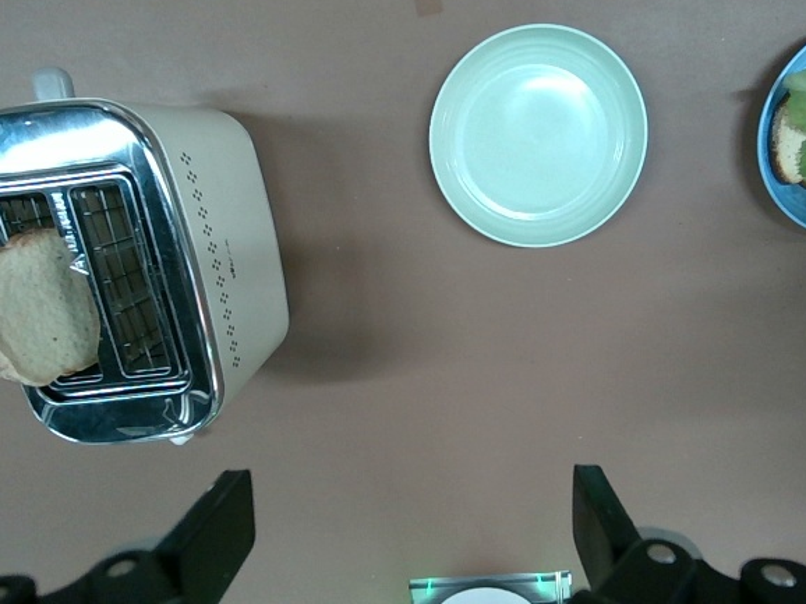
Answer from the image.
> In the displayed image, does the toaster lie down or up relative to the slice?
up
> Which horizontal direction in the frame should the gripper slide to line up with the mint-green plate seen at (540, 116)?
right
> In the wrist camera image, which vertical direction is the mint-green plate seen at (540, 116) from the slice? Reply with down or up.
up
> Which side should the gripper move toward to decrease its distance from the toaster?
left
> hey, in this photo is the mint-green plate seen at (540, 116) on the left or right side of the slice?
right
> Moving forward 720 millimeters, would the gripper's fingertips go farther than the mint-green plate seen at (540, 116)?
yes
